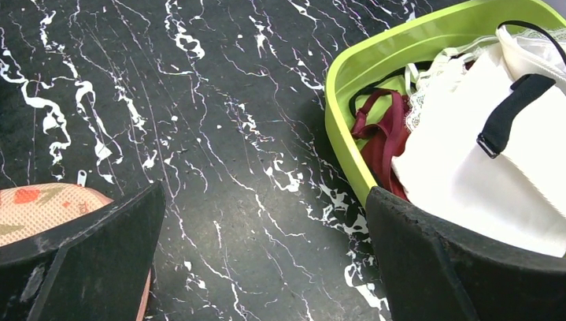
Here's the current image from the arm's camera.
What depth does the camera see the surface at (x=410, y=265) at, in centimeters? Its depth is about 10.3 cm.
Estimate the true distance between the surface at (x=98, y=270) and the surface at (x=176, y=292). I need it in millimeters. About 240 mm apart.
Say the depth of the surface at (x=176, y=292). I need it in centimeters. Depth: 30.9 cm.
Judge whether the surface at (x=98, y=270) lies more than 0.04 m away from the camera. Yes
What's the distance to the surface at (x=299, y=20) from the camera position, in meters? The surface at (x=299, y=20) sits about 0.442 m away.
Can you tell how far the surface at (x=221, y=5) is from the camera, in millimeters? Maybe 424 mm.
